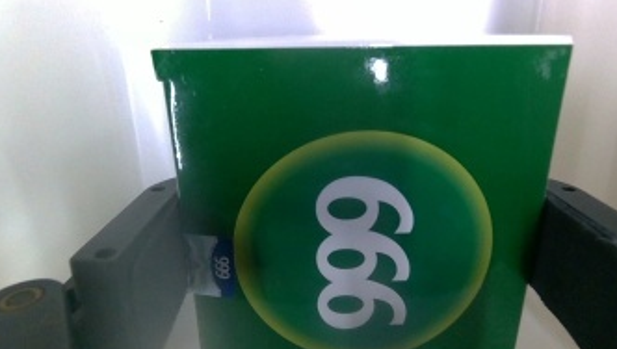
The estimated distance from the green box at [363, 127] to point [82, 309] is 2.2 in.
The segment joining point [552, 290] and point [316, 296] has a length of 1.9 in.
The camera sees the green box at [363, 127] at a depth of 2.9 in.
In this image, the depth of point [290, 86] is roughly 2.8 in.
